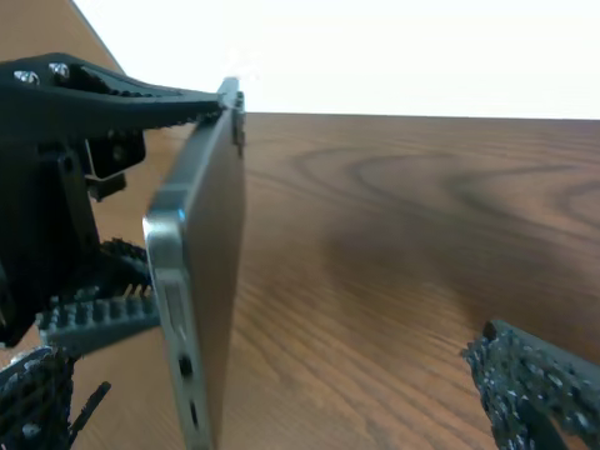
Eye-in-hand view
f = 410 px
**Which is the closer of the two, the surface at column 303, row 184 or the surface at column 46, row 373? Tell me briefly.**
the surface at column 46, row 373

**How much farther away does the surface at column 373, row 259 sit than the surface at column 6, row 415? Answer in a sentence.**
The surface at column 373, row 259 is farther by 12.4 inches.

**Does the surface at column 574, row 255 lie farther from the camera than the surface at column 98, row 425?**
no

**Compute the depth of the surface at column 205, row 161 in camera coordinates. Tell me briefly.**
4.1 inches, roughly.

